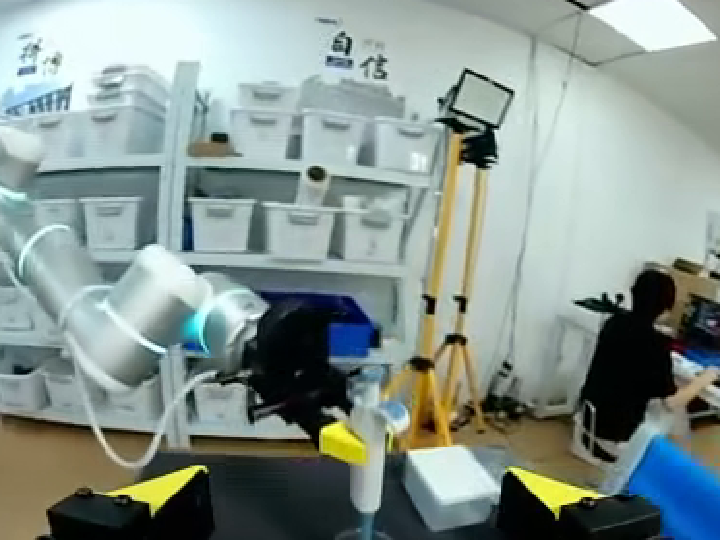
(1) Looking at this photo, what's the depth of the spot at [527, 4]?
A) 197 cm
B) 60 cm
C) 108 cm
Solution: A)
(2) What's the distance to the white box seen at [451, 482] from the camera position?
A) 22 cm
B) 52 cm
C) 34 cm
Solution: B)
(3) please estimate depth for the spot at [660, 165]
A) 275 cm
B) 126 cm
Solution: A)
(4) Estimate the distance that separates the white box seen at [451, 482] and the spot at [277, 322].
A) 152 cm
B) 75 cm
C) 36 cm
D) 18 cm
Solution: C)
